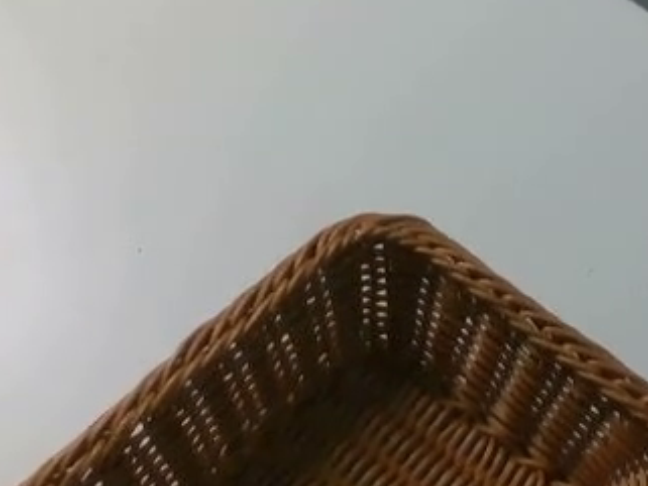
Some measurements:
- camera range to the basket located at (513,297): 50.4 cm.
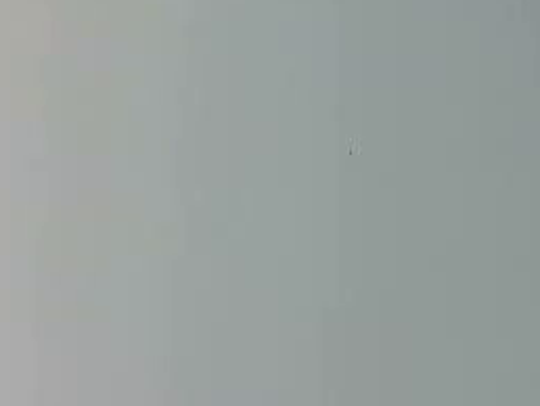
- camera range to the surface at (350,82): 58.1 cm.
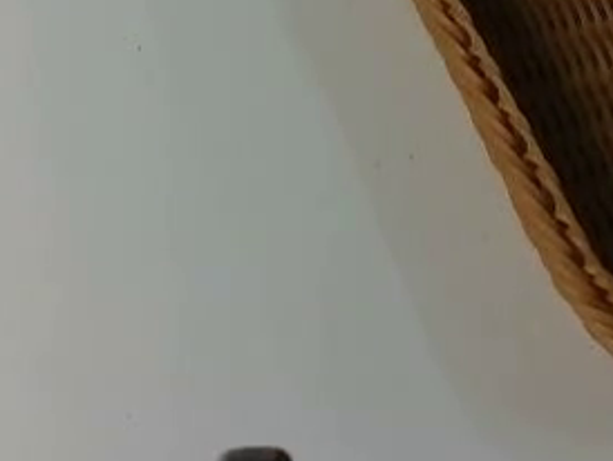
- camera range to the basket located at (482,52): 45.2 cm.
